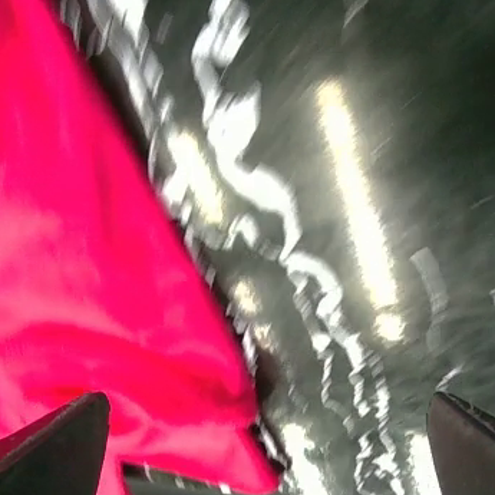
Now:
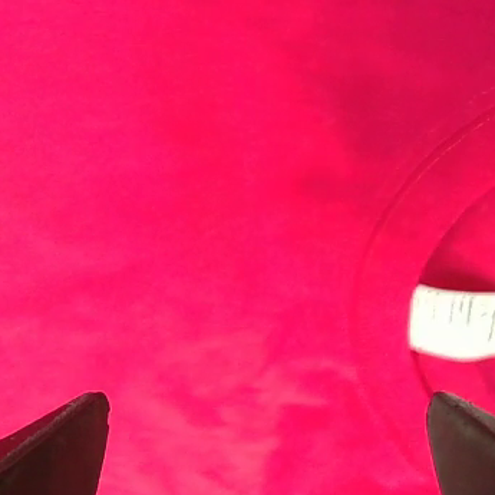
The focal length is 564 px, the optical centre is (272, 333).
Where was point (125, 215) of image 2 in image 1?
out of view
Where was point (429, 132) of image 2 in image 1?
out of view
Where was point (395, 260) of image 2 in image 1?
out of view
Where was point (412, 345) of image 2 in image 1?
out of view
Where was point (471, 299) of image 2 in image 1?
out of view
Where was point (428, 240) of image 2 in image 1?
out of view
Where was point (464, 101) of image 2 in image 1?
out of view
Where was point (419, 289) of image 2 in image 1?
out of view
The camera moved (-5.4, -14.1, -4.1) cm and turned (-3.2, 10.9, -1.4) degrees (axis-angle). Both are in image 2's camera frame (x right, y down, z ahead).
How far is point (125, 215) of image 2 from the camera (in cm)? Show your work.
Match in image 1: out of view, so can't triangulate
Depth by eye ~ 20.3 cm
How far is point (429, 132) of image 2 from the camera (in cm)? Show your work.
Match in image 1: out of view, so can't triangulate
Depth by eye ~ 15.7 cm
